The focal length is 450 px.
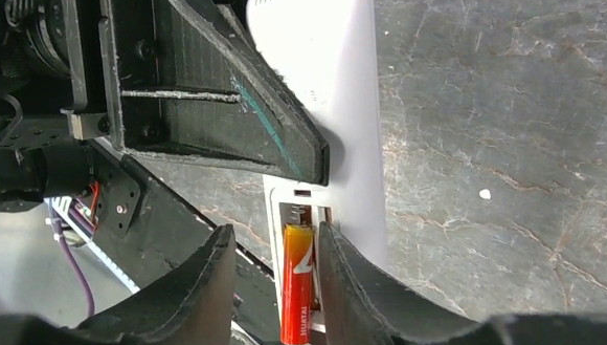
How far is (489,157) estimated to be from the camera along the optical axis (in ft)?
1.019

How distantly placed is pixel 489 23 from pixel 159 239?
35.7 centimetres

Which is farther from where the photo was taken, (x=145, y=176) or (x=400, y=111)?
(x=145, y=176)

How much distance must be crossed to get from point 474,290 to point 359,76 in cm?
23.4

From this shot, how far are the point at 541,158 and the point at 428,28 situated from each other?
0.383 feet

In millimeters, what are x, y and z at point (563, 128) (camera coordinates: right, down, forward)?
(162, -27, 289)

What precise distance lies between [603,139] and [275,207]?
226mm

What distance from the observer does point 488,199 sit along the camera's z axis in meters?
0.312

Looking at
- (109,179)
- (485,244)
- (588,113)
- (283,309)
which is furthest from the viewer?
(109,179)

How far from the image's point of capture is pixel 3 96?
9.55 inches

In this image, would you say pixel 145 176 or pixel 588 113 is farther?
pixel 145 176

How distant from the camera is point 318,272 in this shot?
0.148m

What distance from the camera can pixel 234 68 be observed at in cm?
14.6

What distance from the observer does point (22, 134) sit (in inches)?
10.51

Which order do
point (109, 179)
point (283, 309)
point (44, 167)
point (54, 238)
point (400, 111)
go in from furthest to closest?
point (54, 238)
point (109, 179)
point (44, 167)
point (400, 111)
point (283, 309)

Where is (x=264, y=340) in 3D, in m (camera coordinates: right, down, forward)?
(-0.036, 0.151, 0.404)

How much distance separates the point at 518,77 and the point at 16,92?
1.000 feet

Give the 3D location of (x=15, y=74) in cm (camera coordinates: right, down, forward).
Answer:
(-15.4, -5.2, 23.4)

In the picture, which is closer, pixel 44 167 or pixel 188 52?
pixel 188 52

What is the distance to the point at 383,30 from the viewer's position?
34.3cm

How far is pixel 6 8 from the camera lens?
7.93 inches

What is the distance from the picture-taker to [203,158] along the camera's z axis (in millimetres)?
157

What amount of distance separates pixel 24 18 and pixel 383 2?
0.240 meters
